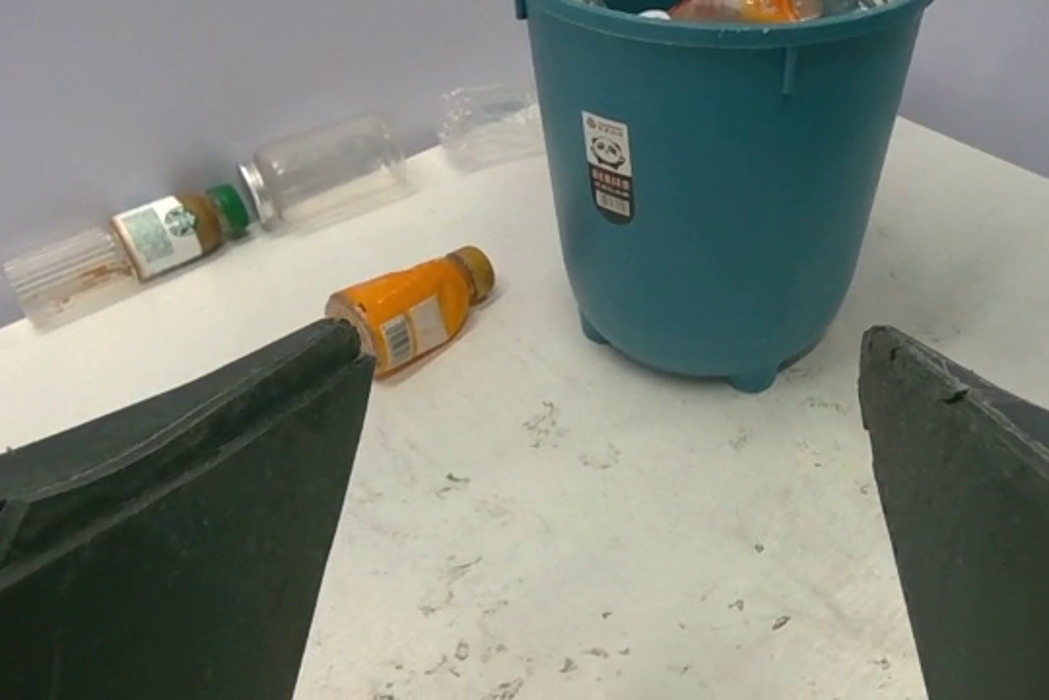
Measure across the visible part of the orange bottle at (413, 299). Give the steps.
Actual span ≈ 5.8 cm
Endpoints: (401, 271), (434, 348)
Span in pixels = √((434 - 401)² + (348 - 271)²) = 84 px
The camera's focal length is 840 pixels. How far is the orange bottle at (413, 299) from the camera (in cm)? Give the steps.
Distance = focal length · actual span / span in pixels = 840 · 5.8 / 84 = 58.0 cm
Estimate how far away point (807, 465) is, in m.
0.52
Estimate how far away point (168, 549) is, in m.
0.09
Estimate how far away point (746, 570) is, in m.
0.47
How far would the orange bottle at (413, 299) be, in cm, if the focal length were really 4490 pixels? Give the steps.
Distance = focal length · actual span / span in pixels = 4490 · 5.8 / 84 = 310.0 cm
